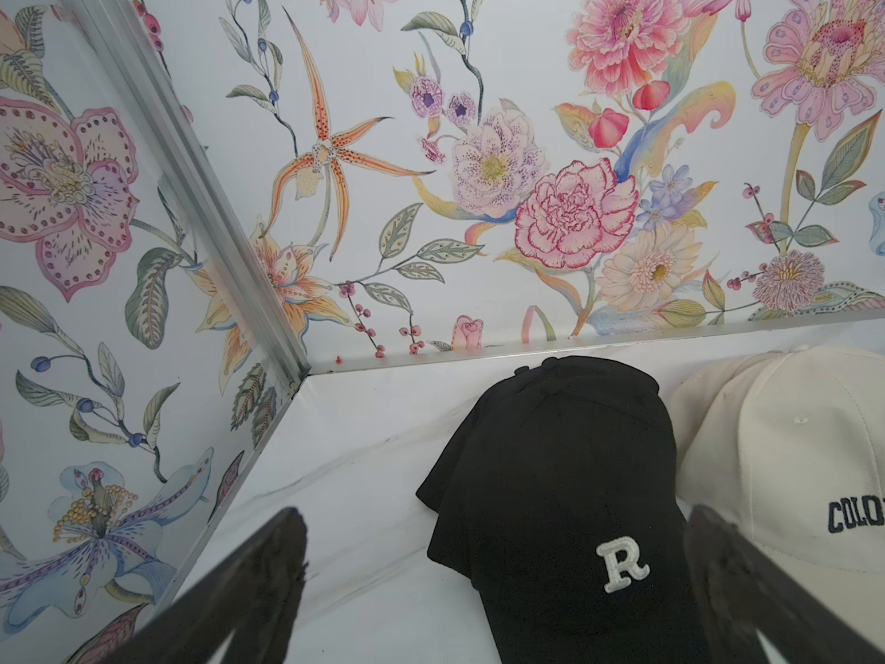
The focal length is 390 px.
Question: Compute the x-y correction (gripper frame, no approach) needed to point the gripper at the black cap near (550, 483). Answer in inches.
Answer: right: 1.3 inches, down: 4.6 inches

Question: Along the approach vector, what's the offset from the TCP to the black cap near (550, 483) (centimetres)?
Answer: 11.2 centimetres

